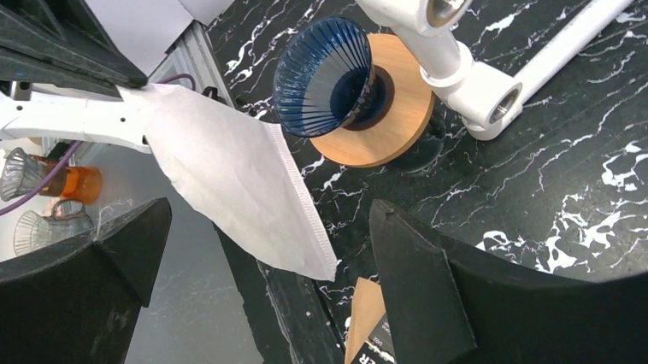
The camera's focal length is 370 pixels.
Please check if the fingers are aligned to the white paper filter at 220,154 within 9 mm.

no

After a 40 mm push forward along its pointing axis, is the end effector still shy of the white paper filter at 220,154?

no

